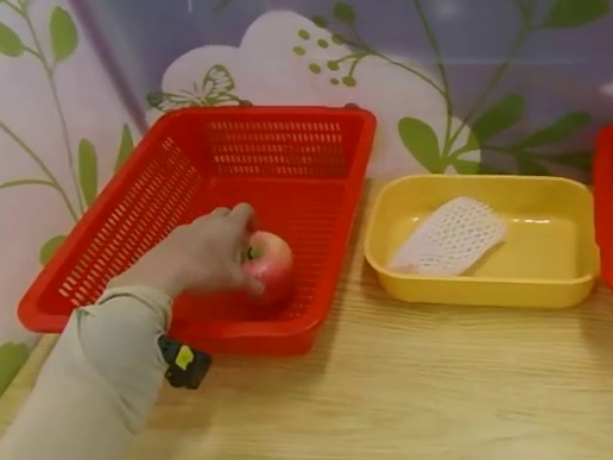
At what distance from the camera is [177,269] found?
0.501 metres

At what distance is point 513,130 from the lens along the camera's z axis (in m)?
0.665

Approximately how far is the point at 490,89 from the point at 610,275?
0.265 m

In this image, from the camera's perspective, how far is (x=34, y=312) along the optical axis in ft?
1.912

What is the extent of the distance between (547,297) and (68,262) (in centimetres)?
45.3

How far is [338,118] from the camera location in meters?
0.707

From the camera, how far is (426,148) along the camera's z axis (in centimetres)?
73.3

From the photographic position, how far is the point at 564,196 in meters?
0.641

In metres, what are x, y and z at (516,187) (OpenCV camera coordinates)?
(0.237, -0.052, 0.649)

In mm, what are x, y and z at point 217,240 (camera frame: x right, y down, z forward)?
(-72, 9, 535)

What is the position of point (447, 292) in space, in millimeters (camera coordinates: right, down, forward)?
(142, 71, 603)

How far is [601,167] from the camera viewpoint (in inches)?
22.35

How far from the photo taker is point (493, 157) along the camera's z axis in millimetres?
705

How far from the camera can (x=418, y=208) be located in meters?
0.668

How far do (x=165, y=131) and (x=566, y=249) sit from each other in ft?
1.621
